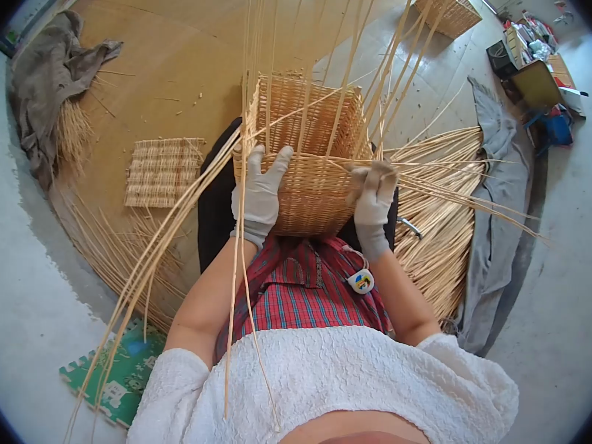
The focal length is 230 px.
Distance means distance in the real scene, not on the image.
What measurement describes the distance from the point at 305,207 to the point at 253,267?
0.193 metres

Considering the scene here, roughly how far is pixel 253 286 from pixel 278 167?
0.244m

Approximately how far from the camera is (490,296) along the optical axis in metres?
0.917

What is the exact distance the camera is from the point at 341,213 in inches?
22.71

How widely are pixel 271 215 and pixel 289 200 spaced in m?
0.139

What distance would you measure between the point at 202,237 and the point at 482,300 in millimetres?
1357

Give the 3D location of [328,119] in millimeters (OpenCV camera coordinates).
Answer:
(101, -315, 646)

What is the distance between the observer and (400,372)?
197 mm

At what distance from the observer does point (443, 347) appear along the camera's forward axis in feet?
0.721

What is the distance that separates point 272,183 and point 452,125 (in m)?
1.117

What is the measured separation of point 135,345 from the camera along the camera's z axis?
553mm

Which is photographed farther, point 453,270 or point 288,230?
point 453,270

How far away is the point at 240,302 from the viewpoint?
0.438 metres

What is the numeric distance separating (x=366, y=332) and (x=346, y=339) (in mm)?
32

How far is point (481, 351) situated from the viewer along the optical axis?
0.783 meters

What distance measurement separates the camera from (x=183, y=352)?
240 mm

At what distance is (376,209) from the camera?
0.376 meters

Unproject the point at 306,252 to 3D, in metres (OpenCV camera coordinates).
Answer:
(0.025, 0.070, 0.531)

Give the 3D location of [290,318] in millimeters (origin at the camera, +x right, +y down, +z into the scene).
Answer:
(-9, 169, 376)
